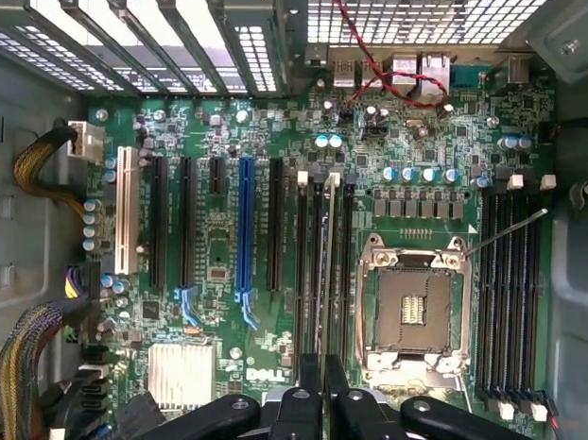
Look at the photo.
Q1. Depth reading at the point at (324, 207)?
A1. 25.3 centimeters

Q2. Depth reading at the point at (357, 346)?
A2. 25.5 centimeters

Q3. Depth reading at the point at (258, 297)?
A3. 25.9 centimeters

Q4. Depth reading at the point at (435, 139)?
A4. 25.5 centimeters

Q5. Depth reading at the point at (236, 405)?
A5. 9.1 centimeters

